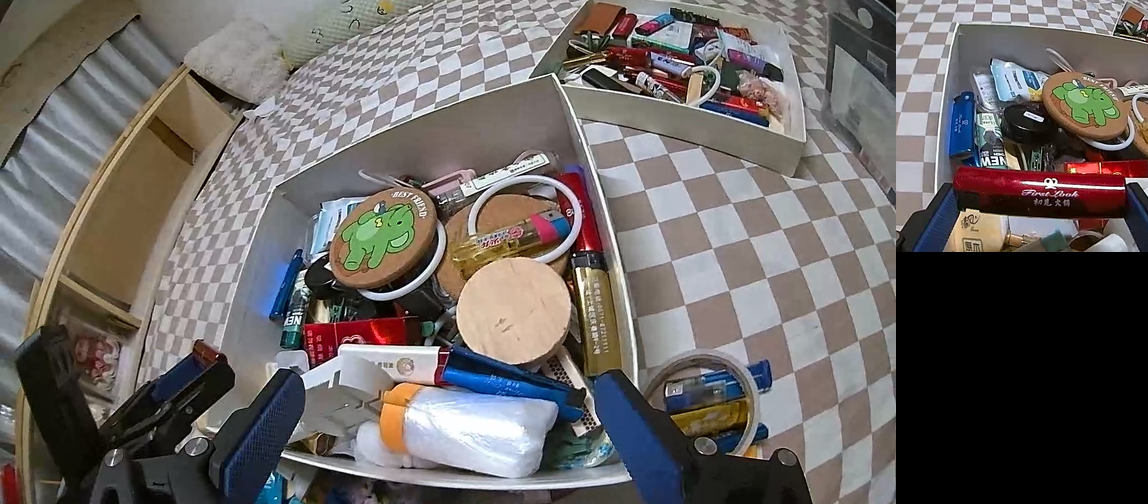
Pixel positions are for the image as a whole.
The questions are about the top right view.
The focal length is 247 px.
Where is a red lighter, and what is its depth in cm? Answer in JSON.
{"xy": [1025, 187], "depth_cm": 11.1}
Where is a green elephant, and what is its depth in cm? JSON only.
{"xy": [1085, 102], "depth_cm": 25.2}
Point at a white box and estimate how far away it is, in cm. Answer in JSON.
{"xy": [1064, 43], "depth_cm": 29.1}
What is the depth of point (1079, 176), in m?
0.12
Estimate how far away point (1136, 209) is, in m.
0.09
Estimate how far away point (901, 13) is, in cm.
42.0
